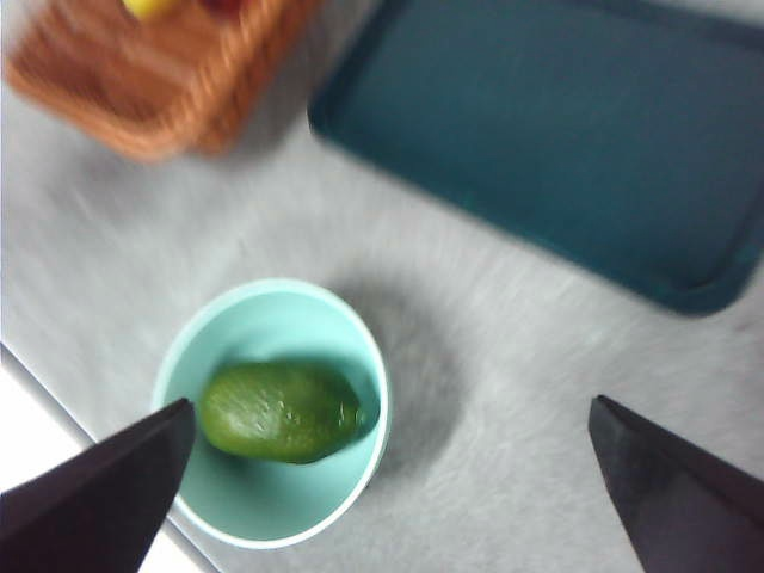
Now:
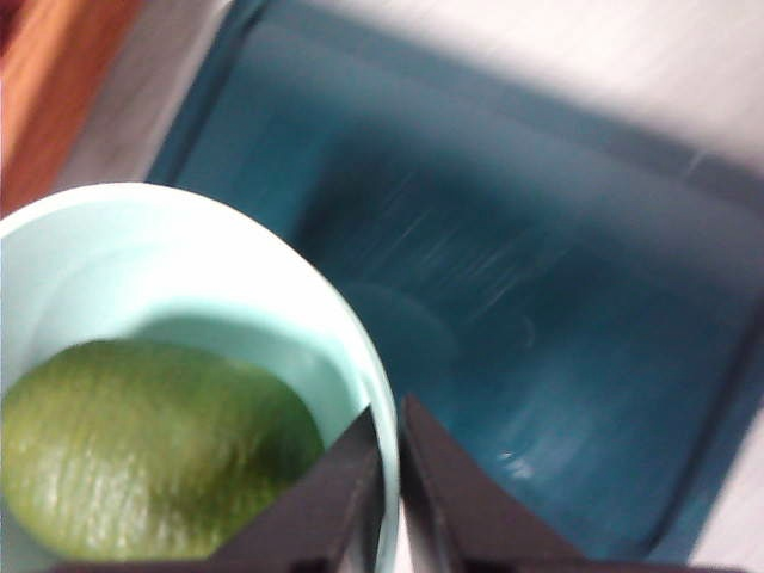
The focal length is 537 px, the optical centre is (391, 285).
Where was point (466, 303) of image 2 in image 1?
[564, 121]
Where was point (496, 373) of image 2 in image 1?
[582, 167]
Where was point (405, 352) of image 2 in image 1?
[514, 154]
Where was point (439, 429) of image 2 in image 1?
on the gripper
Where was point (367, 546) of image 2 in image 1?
on the gripper
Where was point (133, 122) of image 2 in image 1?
[342, 17]
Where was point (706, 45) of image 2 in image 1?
out of view
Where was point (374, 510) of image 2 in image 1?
on the gripper
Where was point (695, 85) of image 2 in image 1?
out of view
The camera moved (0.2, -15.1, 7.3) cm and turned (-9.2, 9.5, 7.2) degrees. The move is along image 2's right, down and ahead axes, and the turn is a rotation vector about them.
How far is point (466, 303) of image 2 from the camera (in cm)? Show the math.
In image 1: (564, 121)
Lens distortion: small
Corrected for the turn = (564, 121) rotated by (9.2, -9.5, -7.2) degrees = (450, 13)
Parallax in y = 13 − 303 = -290 px
Pixels from centre = 13 − 285 = -272 px
Depth = (focal length × move down − pixels from centre × move ahead) ÷ parallax = (537 × (-15.1) − (-272) × 7.3) ÷ (-290) = (-8108.7 − (-1985.6)) ÷ (-290) = -6123.1 ÷ (-290) = 21.1 cm
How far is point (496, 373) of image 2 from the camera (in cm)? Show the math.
In image 1: (582, 167)
Lens distortion: small
Corrected for the turn = (582, 167) rotated by (9.2, -9.5, -7.2) degrees = (472, 62)
Parallax in y = 62 − 373 = -311 px
Pixels from centre = 62 − 285 = -223 px
Depth = (focal length × move down − pixels from centre × move ahead) ÷ parallax = (537 × (-15.1) − (-223) × 7.3) ÷ (-311) = (-8108.7 − (-1627.9)) ÷ (-311) = -6480.8 ÷ (-311) = 20.8 cm
